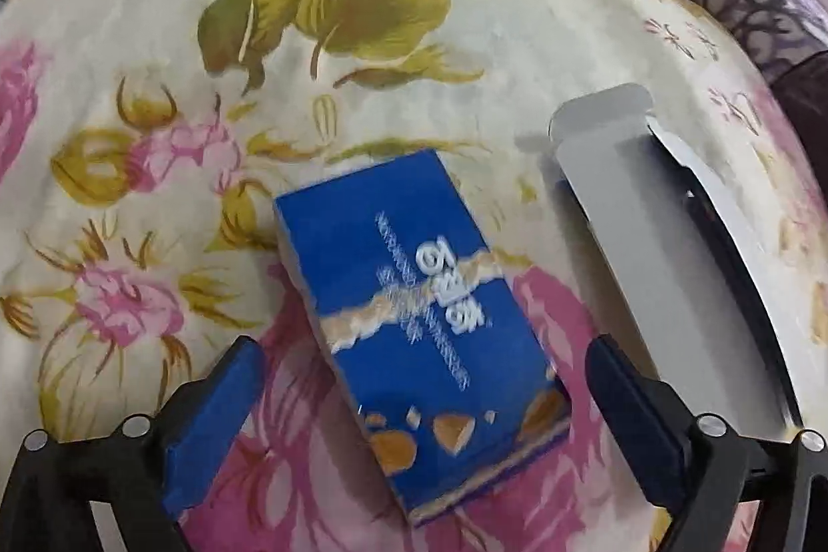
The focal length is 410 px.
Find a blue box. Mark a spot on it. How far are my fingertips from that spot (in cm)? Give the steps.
Where the fingertips would meet: pixel (430, 343), depth ≈ 12.9 cm
Blue box: pixel (421, 315), depth ≈ 10.4 cm
Forward = object depth − fingertip depth = 10.4 − 12.9 = -2.5 cm
Right of the fingertips ≈ -0.3 cm
Down from the fingertips ≈ -1.5 cm
Distance = √(forward² + right² + down²) = √((-2.5)² + (-0.3)² + (-1.5)²) = 2.9 cm
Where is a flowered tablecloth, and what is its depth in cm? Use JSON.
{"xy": [361, 28], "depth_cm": 17.5}
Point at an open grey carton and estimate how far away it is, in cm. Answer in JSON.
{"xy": [647, 222], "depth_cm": 13.3}
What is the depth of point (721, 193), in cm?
13.1
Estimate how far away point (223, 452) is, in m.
0.079
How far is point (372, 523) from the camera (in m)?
0.095
